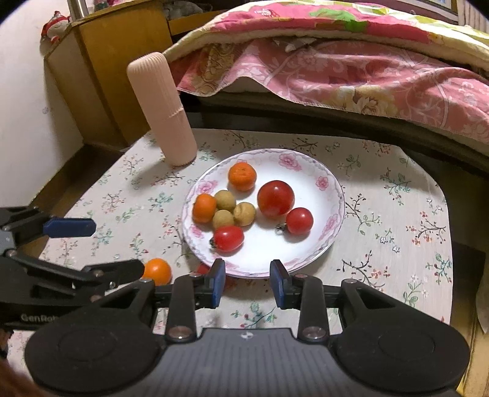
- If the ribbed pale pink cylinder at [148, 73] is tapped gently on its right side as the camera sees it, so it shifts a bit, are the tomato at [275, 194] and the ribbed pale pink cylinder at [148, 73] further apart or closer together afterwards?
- further apart
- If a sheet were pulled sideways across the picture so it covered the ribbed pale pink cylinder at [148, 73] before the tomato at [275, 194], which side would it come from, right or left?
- left
